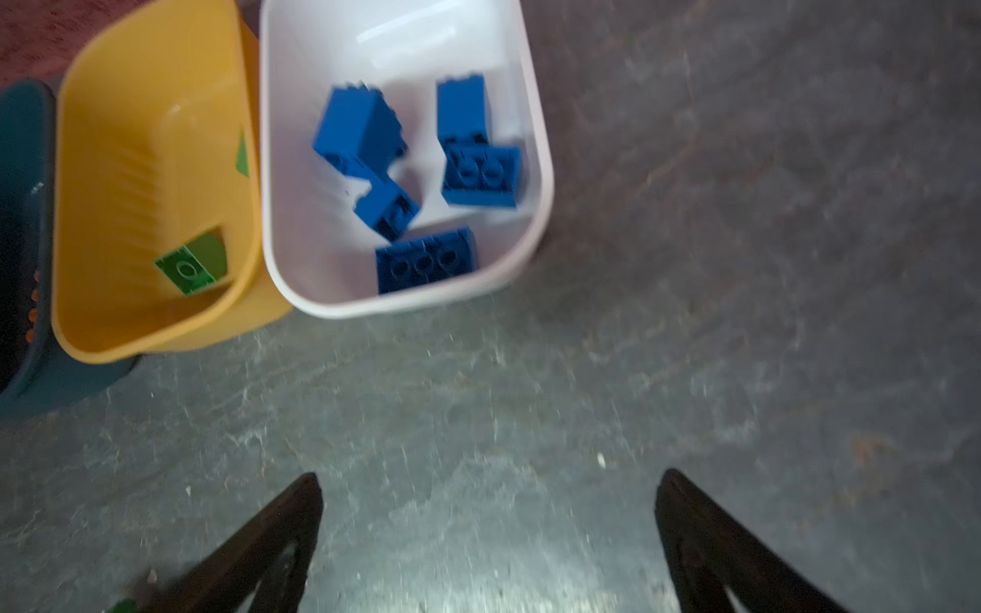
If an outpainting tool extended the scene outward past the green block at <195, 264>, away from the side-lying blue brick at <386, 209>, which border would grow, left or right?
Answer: left
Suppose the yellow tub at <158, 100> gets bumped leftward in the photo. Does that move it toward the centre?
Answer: no
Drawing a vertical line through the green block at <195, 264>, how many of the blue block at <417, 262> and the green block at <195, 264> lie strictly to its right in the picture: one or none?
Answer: one
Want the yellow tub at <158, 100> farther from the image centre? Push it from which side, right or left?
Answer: right
